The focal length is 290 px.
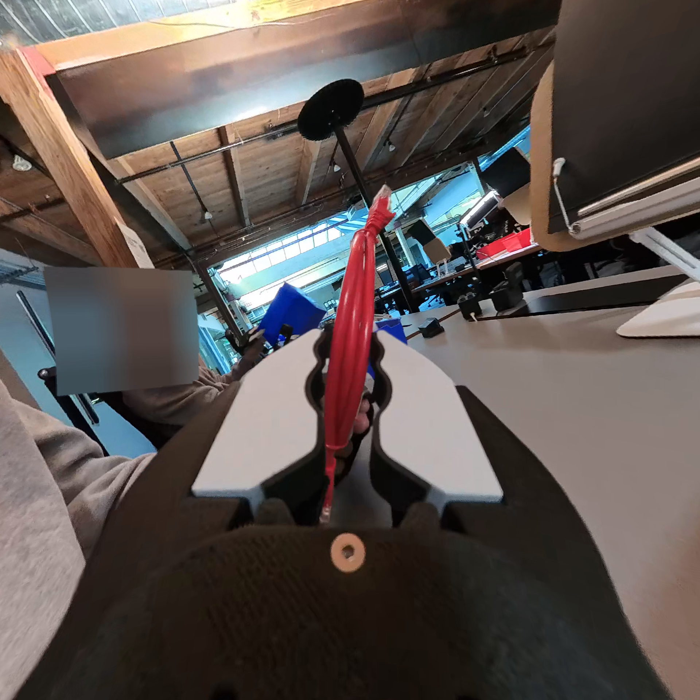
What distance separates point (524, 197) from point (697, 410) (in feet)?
6.82

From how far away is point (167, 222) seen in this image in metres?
4.44

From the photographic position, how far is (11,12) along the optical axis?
4.196 feet

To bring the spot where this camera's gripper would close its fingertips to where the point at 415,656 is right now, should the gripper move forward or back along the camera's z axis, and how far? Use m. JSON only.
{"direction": "back", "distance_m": 0.105}

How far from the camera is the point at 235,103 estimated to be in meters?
2.04

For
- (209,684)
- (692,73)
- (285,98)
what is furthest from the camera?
(285,98)

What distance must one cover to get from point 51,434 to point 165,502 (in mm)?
418

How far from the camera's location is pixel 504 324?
600 millimetres

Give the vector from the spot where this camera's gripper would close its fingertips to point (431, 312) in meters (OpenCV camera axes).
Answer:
(0.318, -0.137, 0.995)

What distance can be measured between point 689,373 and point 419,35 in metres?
3.29

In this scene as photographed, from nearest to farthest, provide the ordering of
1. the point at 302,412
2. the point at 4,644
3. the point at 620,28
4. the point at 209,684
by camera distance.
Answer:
the point at 209,684
the point at 302,412
the point at 4,644
the point at 620,28

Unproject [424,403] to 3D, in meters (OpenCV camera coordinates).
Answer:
(0.023, 0.016, 0.088)

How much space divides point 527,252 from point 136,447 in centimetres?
505.1

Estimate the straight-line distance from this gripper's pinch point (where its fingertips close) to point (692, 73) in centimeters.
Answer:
36.3

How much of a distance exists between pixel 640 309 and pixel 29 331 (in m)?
5.19

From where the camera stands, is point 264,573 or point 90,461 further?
point 90,461

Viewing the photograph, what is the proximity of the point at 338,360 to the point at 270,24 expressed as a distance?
301.0cm

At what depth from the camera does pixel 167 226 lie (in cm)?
447.9

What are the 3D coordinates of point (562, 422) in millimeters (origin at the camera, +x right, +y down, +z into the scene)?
(189, 64, 260)

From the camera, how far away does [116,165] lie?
3.00m

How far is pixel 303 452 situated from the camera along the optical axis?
72 mm

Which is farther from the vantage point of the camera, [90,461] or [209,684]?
[90,461]

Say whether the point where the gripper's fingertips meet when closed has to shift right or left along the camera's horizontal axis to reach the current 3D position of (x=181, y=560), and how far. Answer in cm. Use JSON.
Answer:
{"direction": "left", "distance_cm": 2.8}

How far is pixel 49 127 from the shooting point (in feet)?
5.21

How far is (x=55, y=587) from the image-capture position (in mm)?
232

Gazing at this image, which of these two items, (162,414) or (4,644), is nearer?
(4,644)

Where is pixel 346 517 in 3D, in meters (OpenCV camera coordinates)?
(-0.004, 0.155, 0.271)
